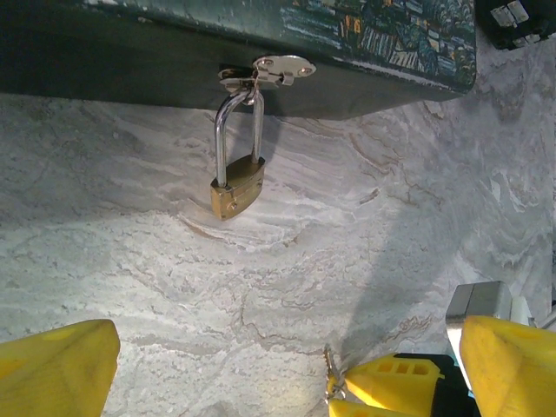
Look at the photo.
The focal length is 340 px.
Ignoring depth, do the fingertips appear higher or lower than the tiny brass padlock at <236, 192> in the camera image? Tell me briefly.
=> The fingertips are lower in the camera image.
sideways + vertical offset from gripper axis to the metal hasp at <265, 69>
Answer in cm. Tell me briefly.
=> Go 0.7 cm left and 6.5 cm up.
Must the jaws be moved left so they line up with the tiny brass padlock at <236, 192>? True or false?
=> True
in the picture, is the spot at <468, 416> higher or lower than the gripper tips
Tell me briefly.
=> The spot at <468, 416> is lower in the picture.
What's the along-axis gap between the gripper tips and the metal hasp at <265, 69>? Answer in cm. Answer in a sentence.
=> The axial distance from the jaws to the metal hasp at <265, 69> is 4.7 cm.
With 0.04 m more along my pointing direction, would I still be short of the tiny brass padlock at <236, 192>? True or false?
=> True
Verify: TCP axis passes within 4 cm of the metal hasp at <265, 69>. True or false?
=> False
